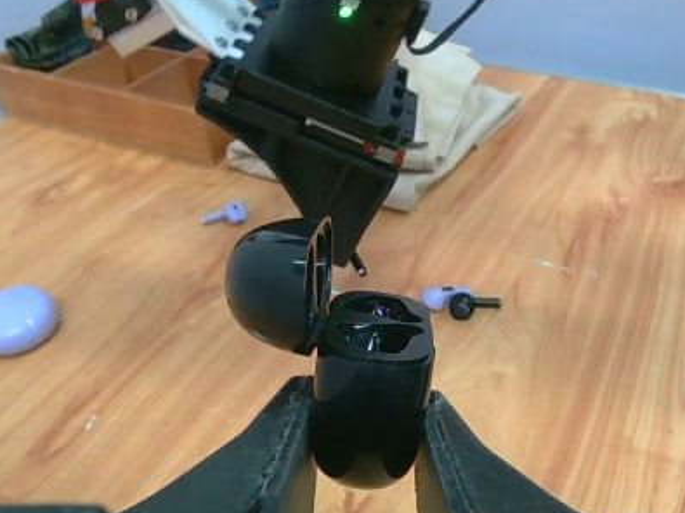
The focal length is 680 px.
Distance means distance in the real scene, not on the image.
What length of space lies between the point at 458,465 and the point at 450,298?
0.311 m

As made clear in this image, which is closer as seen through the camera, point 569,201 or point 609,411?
point 609,411

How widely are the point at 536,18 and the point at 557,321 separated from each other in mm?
455

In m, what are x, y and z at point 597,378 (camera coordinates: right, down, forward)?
(0.137, 0.066, 0.355)

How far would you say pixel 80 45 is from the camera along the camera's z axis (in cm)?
65.3

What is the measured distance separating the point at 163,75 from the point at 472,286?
1.156 feet

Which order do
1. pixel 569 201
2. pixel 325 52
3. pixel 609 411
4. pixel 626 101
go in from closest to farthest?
pixel 325 52, pixel 609 411, pixel 569 201, pixel 626 101

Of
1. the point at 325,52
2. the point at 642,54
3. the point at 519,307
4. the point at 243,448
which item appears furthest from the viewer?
the point at 642,54

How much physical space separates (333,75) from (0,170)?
1.310 ft

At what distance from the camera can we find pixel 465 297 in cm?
40.0

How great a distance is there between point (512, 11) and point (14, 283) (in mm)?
566

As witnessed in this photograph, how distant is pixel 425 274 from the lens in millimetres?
435

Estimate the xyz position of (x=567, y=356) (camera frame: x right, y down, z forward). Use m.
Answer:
(0.126, 0.056, 0.369)

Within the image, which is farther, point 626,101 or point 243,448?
point 626,101

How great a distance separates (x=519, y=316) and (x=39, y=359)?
0.283 meters

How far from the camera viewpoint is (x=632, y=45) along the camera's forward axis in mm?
702

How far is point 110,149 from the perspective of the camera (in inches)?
23.71

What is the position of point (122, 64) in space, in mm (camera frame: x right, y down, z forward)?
(-209, -181, 669)

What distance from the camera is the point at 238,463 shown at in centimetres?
9.6

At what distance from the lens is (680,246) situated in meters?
0.442

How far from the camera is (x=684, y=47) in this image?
680 mm

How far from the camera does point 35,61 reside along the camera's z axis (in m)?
0.636
